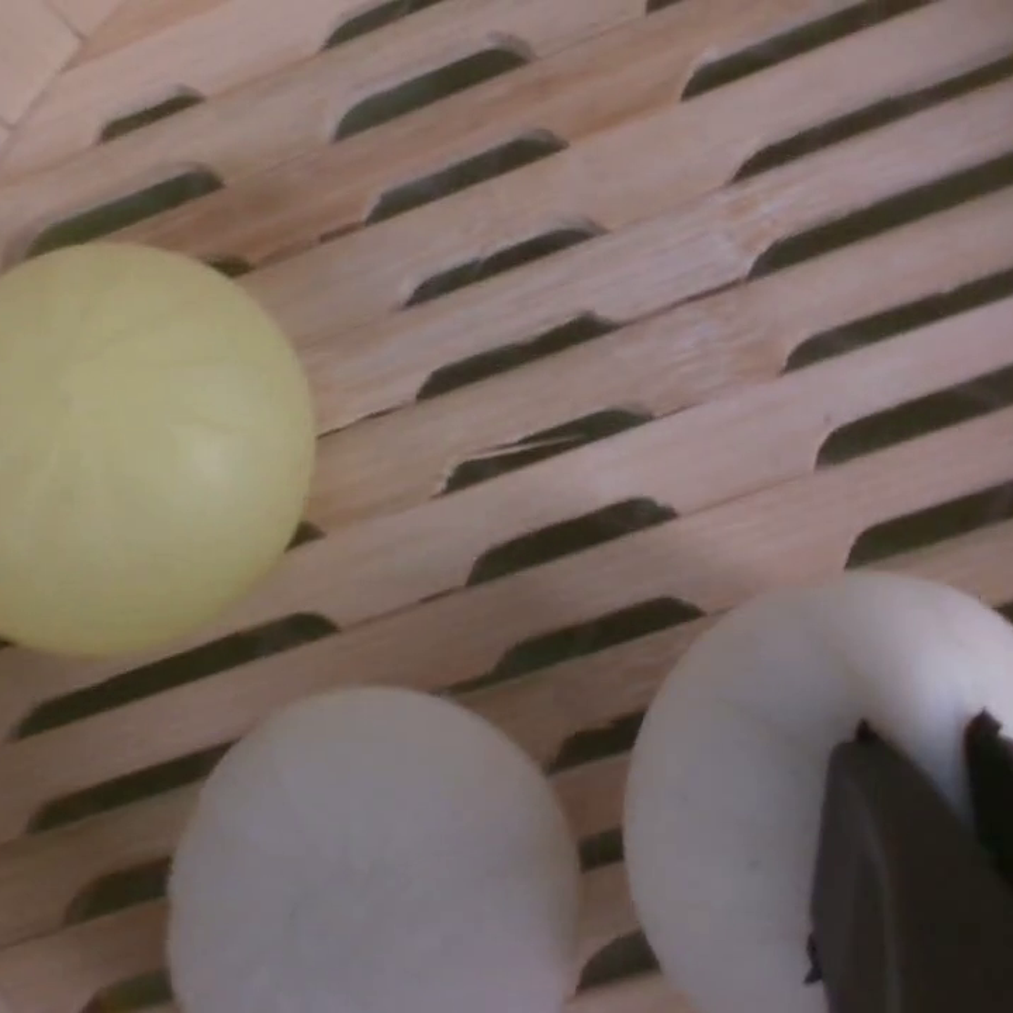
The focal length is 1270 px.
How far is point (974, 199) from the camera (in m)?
0.18
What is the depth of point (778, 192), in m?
0.19
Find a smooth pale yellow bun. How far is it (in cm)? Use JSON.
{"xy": [104, 410], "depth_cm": 17.0}
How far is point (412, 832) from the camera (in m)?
0.15
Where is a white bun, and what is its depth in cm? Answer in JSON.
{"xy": [880, 649], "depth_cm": 12.7}
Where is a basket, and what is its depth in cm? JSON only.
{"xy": [780, 290], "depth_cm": 18.9}
